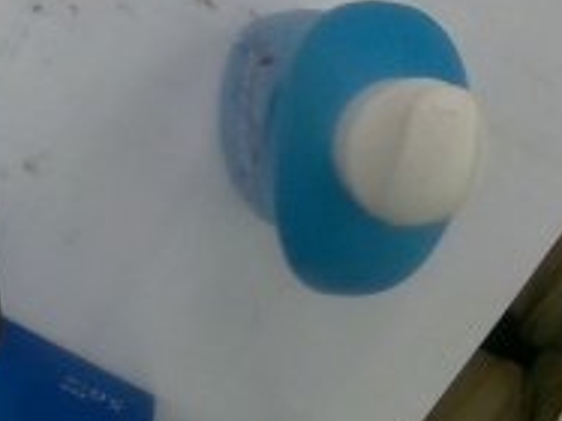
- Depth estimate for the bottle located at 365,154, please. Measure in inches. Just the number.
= 6.0
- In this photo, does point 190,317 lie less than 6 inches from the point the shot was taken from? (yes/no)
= No.
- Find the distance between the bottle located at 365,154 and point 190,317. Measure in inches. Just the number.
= 8.8
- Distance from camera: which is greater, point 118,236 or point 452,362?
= point 452,362
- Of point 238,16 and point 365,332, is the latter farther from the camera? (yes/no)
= Yes.
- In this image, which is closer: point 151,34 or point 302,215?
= point 302,215
